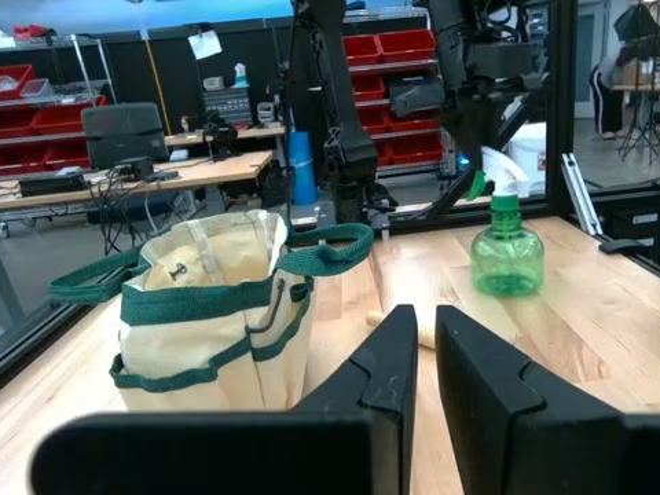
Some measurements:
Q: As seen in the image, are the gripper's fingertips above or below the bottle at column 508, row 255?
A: below
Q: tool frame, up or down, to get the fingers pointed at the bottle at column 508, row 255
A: down
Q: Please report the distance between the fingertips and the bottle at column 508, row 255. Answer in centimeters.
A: 40.8 cm
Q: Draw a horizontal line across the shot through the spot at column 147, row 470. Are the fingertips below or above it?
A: above
